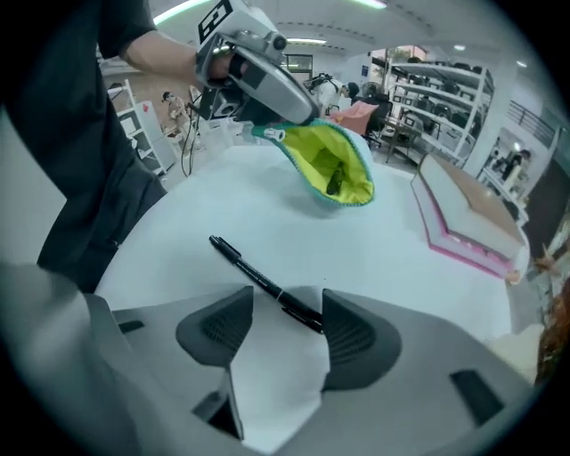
estimated depth of the surface at <324, 158> ... 15 cm
estimated 3D distance, the black pen @ <264, 283> to the surface at <313, 218> ... 10 cm
camera range to the surface at <246, 281> ... 12 cm
depth to the pouch @ <333, 183> ... 13 cm
direct distance the pouch @ <333, 183>–the surface at <194, 290> ... 18 cm
the surface at <219, 159> behind the black pen @ <264, 283> (depth) ... 19 cm
depth of the surface at <387, 181> ... 22 cm
the surface at <356, 256> depth from viewpoint ... 13 cm
